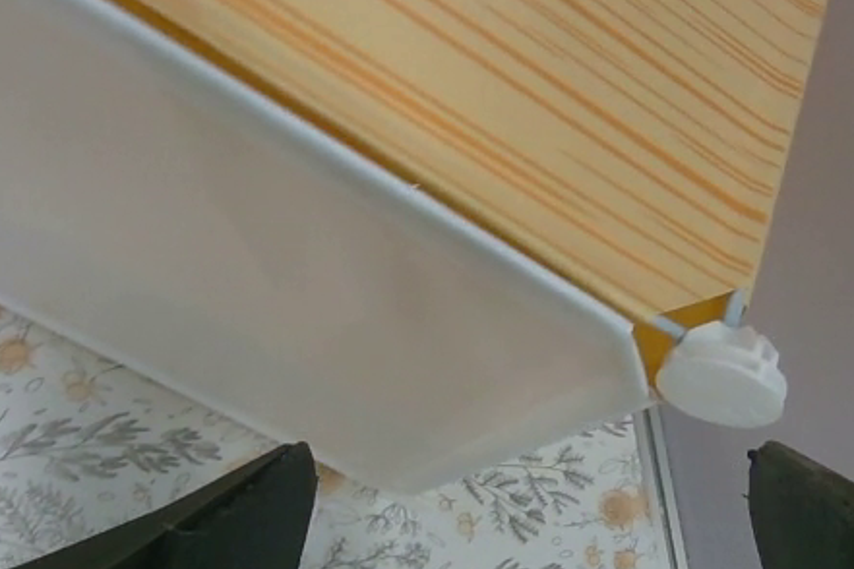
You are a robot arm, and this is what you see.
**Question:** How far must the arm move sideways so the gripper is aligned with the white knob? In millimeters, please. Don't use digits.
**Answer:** Right: fifty-two millimetres

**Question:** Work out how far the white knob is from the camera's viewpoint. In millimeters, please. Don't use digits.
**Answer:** Two hundred seven millimetres

